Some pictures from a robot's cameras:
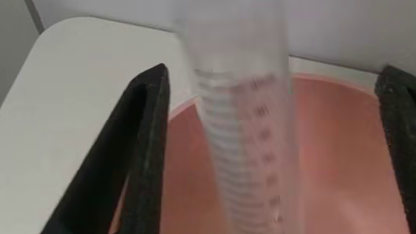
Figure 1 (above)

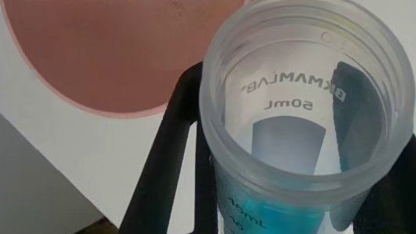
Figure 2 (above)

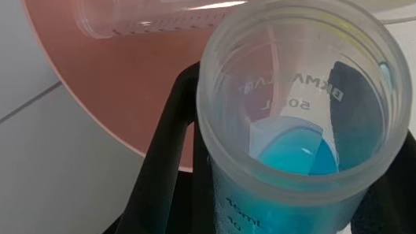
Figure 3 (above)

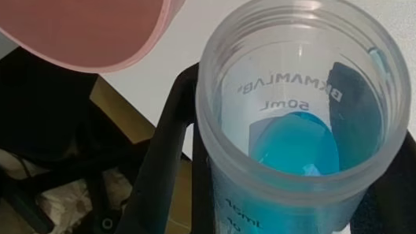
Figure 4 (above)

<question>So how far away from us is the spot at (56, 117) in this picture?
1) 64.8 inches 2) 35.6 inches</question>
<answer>2</answer>
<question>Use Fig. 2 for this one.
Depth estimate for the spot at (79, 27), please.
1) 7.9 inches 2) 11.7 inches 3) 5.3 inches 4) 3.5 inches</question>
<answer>2</answer>
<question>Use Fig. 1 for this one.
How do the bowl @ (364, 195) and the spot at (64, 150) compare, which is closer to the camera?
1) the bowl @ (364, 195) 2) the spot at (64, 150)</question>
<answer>1</answer>
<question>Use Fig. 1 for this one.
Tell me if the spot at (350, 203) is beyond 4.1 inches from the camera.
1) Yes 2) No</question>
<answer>1</answer>
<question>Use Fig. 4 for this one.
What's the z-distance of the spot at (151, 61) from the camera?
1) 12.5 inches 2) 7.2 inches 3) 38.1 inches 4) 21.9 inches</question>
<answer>1</answer>
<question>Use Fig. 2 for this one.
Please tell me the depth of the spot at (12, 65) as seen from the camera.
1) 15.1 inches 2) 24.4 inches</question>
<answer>1</answer>
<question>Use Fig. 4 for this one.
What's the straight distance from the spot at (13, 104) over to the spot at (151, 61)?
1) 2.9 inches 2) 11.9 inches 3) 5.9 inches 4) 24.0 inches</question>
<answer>4</answer>
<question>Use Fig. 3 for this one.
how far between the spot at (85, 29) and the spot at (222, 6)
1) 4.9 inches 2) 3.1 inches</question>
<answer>2</answer>
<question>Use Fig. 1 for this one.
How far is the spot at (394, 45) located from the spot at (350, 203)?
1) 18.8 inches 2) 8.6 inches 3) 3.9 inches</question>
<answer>3</answer>
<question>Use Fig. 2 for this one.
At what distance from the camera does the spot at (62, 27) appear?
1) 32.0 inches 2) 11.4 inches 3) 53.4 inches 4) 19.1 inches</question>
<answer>2</answer>
